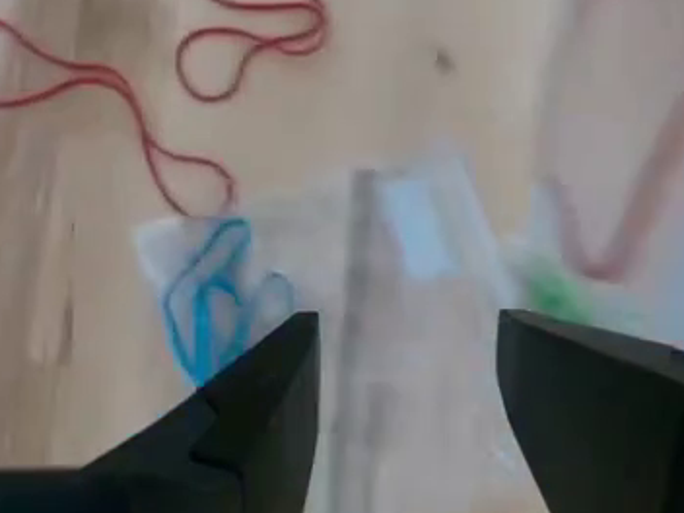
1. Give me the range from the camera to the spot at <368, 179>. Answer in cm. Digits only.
29.3
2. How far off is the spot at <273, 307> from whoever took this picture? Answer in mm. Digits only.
284
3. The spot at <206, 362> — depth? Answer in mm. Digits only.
279
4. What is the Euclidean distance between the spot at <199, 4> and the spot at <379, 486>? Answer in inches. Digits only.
9.3
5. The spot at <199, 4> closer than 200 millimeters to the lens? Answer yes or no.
No.
